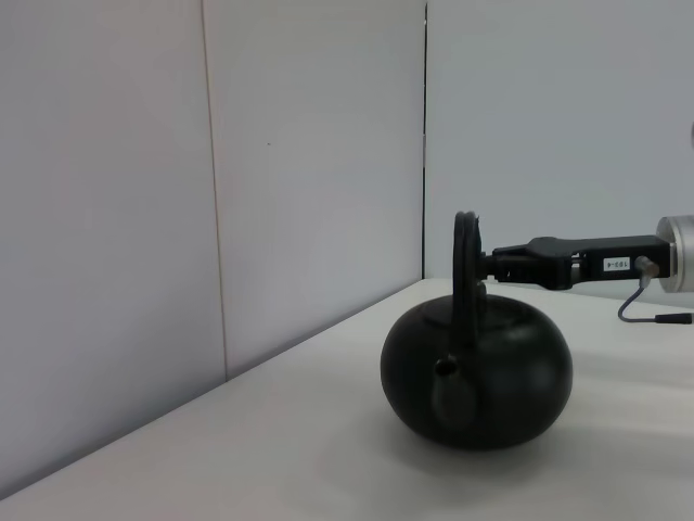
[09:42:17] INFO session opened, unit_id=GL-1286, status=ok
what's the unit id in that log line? the unit id is GL-1286.
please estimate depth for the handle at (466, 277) Approx. 43.2 centimetres
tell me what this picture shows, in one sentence a robot gripper is at the handle of a round black teapot on a white surface, with pale panels behind it.
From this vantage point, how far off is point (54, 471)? Approx. 48.2 centimetres
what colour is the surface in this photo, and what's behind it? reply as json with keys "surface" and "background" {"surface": "white", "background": "plain pale wall panels"}
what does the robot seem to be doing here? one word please grasping
